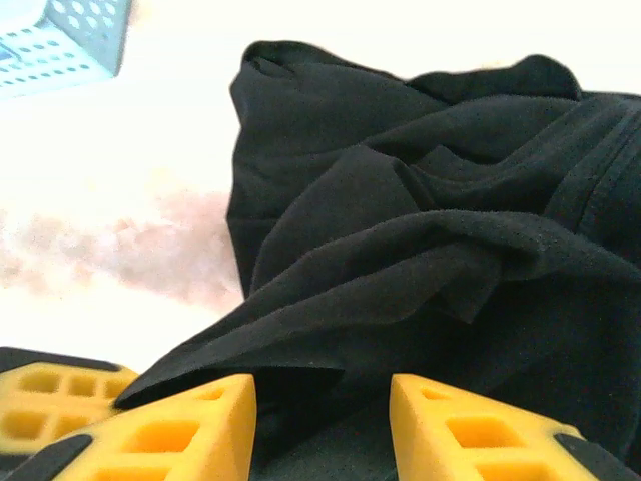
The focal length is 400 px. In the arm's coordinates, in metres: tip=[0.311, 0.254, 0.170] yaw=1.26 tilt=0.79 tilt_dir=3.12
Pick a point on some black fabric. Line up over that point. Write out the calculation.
Black fabric: at (371, 200)
Going straight down, the gripper lands at: (393, 375)
Error right in the picture ~ 0.001 m
Error up in the picture ~ 0.084 m
Picture right, in the arm's axes = (cos(yaw), sin(yaw)) = (cos(1.26), sin(1.26)) = (0.306, 0.952)
Picture up, in the arm's axes = (-sin(yaw), cos(yaw)) = (-0.952, 0.306)
Move = error right * picture right + error up * picture up = 0.001 * (0.306, 0.952) + 0.084 * (-0.952, 0.306) = (-0.080, 0.027) m
Goal = tip + move = (0.311, 0.254) + (-0.080, 0.027) = (0.231, 0.281) m
Length of the move = sqrt((-0.080)**2 + 0.027**2) = 0.084 m
Lined up already (within 0.02 m)? 0.084 >= 0.02, so no
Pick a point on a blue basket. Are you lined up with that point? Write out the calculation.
Blue basket: at (58, 44)
Going straight down, the gripper lands at: (393, 375)
Error right in the picture ~ -0.245 m
Error up in the picture ~ 0.255 m
Picture right, in the arm's axes = (cos(yaw), sin(yaw)) = (cos(1.26), sin(1.26)) = (0.306, 0.952)
Picture up, in the arm's axes = (-sin(yaw), cos(yaw)) = (-0.952, 0.306)
Move = error right * picture right + error up * picture up = -0.245 * (0.306, 0.952) + 0.255 * (-0.952, 0.306) = (-0.318, -0.155) m
Goal = tip + move = (0.311, 0.254) + (-0.318, -0.155) = (-0.007, 0.099) m
Length of the move = sqrt((-0.318)**2 + (-0.155)**2) = 0.354 m
Lined up (within 0.02 m)? 0.354 >= 0.02, so no
